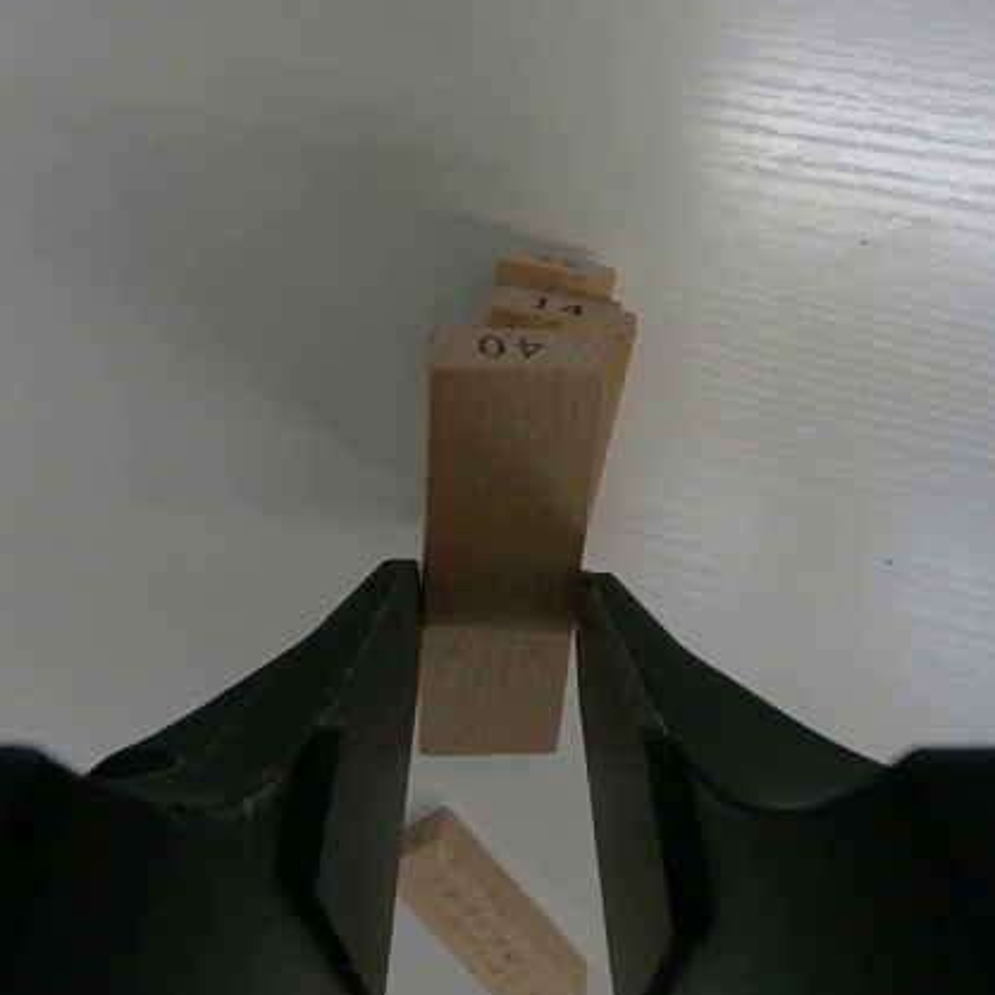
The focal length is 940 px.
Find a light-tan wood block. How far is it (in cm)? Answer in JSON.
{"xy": [542, 270], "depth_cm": 19.4}
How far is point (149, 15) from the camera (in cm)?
21.0
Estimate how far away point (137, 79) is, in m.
0.215
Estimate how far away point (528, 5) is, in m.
0.199
